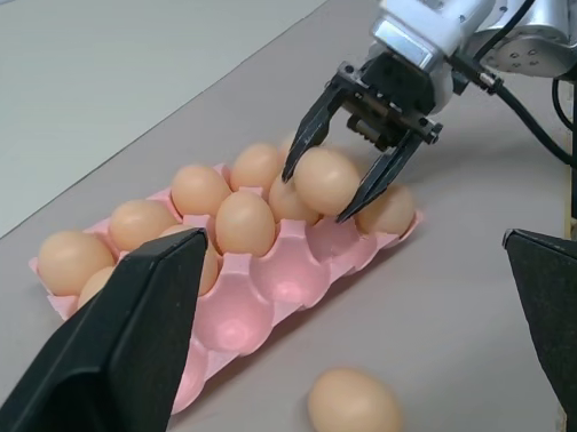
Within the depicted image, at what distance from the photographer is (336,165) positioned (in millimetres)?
282

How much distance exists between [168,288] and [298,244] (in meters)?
0.20

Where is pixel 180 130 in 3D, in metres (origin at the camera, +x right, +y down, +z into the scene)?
(-0.101, -0.080, 0.431)

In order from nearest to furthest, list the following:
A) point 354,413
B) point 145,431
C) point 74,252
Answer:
1. point 145,431
2. point 354,413
3. point 74,252

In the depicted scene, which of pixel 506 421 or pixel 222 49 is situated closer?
pixel 506 421

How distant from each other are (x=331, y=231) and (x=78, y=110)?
0.988 feet

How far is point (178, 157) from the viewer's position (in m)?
0.40

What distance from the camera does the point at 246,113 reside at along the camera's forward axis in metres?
0.46

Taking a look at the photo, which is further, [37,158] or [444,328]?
[37,158]

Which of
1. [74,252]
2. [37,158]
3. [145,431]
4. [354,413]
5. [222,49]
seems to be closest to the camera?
[145,431]

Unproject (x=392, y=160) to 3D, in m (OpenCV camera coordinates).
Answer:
(0.067, -0.036, 0.291)

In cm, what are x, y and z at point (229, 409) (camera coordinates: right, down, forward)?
(-3.1, 10.1, 23.5)

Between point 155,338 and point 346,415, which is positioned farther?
point 346,415

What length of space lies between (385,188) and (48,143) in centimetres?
30.5

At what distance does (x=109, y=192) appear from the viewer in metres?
0.36

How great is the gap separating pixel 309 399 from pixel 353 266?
8.3cm

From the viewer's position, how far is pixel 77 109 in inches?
17.93

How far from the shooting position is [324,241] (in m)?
0.30

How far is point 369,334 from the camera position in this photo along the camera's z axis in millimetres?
270

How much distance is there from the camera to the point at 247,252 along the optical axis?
0.28 metres

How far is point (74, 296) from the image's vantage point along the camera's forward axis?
0.26 m

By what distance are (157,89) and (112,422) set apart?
0.47 m

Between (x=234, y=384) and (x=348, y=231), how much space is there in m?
0.12
